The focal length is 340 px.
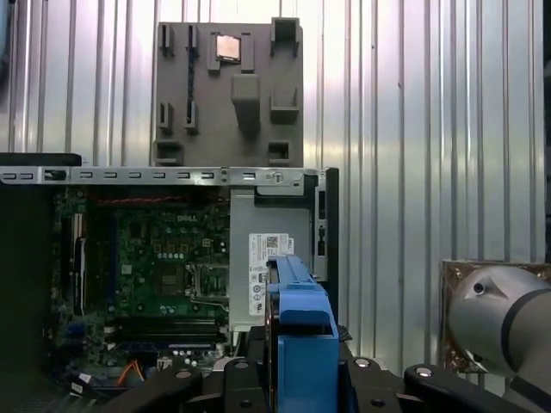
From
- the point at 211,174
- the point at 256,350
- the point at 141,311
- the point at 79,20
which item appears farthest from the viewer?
the point at 79,20

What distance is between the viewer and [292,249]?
1.075ft

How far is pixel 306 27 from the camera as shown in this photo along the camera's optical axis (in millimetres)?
502

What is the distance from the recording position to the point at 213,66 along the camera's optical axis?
476mm

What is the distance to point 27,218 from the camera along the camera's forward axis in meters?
0.397

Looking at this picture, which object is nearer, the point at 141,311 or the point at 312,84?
the point at 141,311

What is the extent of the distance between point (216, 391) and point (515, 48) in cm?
63.5

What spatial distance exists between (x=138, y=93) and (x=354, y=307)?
437 mm

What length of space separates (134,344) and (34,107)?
0.363m

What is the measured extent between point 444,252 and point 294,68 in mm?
345

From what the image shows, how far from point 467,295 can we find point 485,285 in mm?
28

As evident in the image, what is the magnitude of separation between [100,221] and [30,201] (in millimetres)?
80

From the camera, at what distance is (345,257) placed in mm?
491

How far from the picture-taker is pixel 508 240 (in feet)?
1.640

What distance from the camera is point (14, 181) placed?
306mm

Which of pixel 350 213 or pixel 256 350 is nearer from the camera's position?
pixel 256 350

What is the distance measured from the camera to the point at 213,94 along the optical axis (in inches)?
19.06

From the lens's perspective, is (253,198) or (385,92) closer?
(253,198)

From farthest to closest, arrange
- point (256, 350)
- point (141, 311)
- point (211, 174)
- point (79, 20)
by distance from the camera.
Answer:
point (79, 20), point (141, 311), point (211, 174), point (256, 350)

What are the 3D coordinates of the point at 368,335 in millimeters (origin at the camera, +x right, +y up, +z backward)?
(137, -179, -489)

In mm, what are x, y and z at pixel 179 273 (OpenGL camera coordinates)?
(-127, -85, -461)

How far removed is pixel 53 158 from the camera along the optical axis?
33.8cm

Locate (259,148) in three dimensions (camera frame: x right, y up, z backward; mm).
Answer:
(-20, 88, -484)
